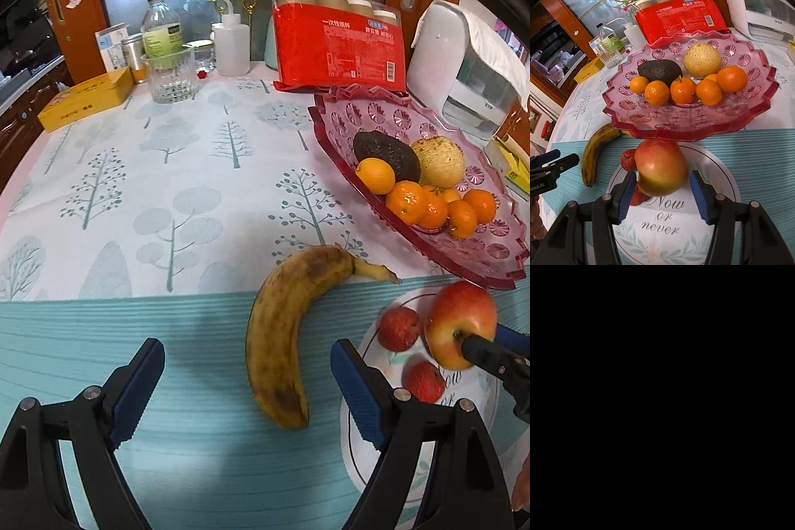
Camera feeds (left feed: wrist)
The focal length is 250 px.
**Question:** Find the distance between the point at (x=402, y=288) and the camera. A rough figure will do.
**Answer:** 19 cm.

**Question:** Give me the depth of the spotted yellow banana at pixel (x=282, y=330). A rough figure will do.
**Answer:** 14 cm.

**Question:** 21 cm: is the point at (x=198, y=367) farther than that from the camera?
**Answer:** No.

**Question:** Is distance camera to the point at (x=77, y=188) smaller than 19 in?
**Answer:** Yes.

